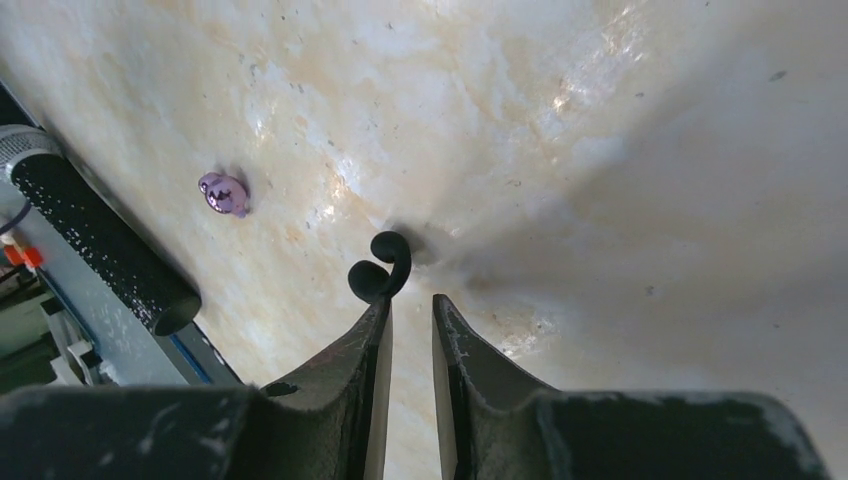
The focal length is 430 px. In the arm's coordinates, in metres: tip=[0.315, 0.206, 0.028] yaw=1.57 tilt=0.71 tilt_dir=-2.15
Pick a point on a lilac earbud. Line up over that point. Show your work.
Lilac earbud: pixel (225, 192)
Going straight down, the gripper lands at: (435, 283)
Offset right in the picture ≈ -0.115 m
Offset up in the picture ≈ 0.011 m
Picture right, in the arm's axes = (cos(yaw), sin(yaw)) = (cos(1.57), sin(1.57)) = (0.001, 1.000)
Picture up, in the arm's axes = (-sin(yaw), cos(yaw)) = (-1.000, 0.001)
Move = offset right * picture right + offset up * picture up = -0.115 * (0.001, 1.000) + 0.011 * (-1.000, 0.001) = (-0.011, -0.115) m
New position = tip + move = (0.315, 0.206) + (-0.011, -0.115) = (0.304, 0.091) m
Length of the move = sqrt((-0.011)^2 + (-0.115)^2) = 0.116 m
Lined up to begin with (within 0.02 m)? 0.116 >= 0.02, so no
